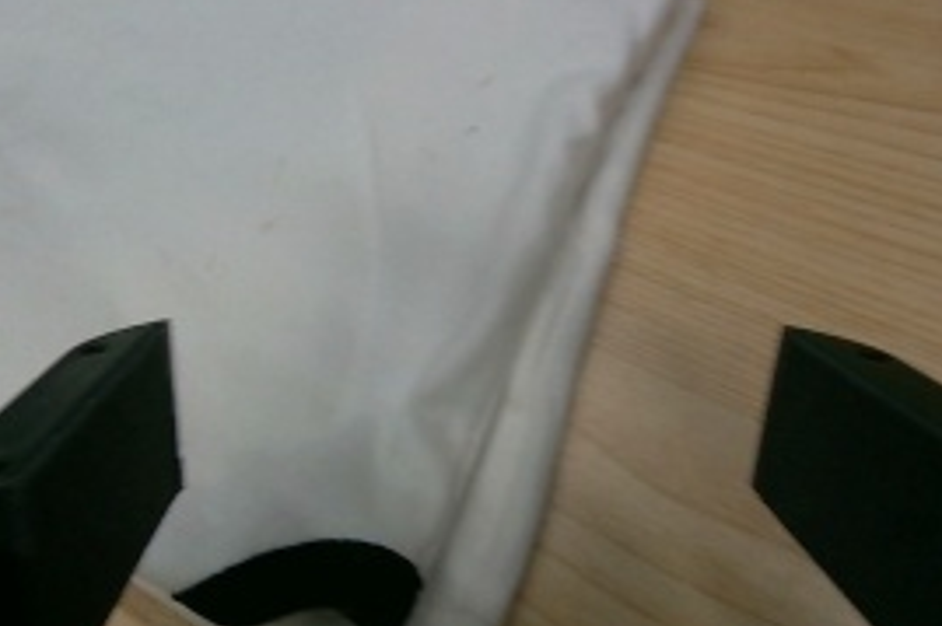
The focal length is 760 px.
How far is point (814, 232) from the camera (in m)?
0.15
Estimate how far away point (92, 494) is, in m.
0.07
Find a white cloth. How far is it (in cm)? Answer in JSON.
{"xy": [50, 120], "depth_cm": 19.2}
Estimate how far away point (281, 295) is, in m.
0.15
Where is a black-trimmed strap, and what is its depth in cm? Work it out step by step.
Location: (344, 575)
Opposite edges: (209, 578), (419, 593)
Size in pixels = √((419 - 209)² + (593 - 578)²) = 211 px
Real size ≈ 3.3 cm
Distance from the camera = focal length · real size / size in pixels = 760 · 3.3 / 211 = 11.9 cm
